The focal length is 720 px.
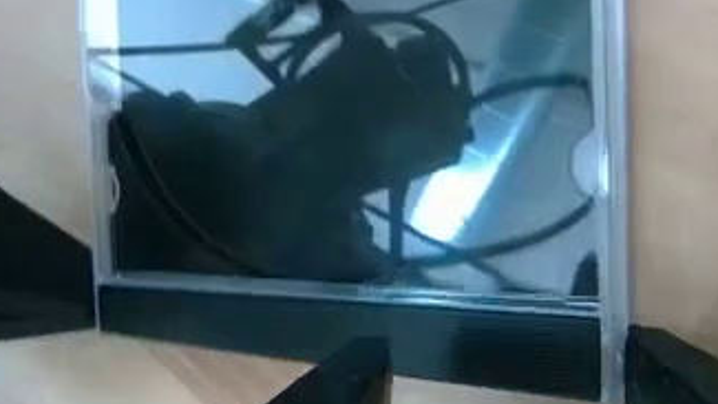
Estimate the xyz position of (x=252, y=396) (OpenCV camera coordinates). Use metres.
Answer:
(-0.022, 0.041, 0.151)

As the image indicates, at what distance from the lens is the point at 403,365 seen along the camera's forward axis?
12.0 cm

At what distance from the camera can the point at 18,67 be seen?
0.209 m

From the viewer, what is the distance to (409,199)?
4.68 inches

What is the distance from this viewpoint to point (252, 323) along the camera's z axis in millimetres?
140

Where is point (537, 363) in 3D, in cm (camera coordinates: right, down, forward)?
(2.7, 2.4, 10.5)

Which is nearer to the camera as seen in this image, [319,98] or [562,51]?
[562,51]

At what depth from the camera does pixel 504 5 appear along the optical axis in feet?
0.351

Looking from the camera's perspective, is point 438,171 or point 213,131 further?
point 213,131

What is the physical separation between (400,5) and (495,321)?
54 mm

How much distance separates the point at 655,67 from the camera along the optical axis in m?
0.092

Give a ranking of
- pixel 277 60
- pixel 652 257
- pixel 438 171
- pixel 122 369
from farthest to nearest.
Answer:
pixel 122 369 → pixel 277 60 → pixel 438 171 → pixel 652 257

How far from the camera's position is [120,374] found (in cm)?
18.3

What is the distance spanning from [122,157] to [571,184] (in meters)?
0.106

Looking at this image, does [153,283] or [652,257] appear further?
[153,283]

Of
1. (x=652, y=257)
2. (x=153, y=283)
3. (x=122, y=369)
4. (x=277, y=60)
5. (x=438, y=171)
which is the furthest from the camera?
(x=122, y=369)

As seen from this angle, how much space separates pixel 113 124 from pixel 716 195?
0.130 metres

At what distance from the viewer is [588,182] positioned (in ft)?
0.327

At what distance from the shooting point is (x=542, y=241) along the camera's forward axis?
104mm

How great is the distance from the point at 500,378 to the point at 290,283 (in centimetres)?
4.6

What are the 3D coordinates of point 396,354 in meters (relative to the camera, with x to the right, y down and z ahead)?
(0.007, 0.026, 0.121)

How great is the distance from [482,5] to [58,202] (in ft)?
0.446

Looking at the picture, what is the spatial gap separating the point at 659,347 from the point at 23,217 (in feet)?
0.430
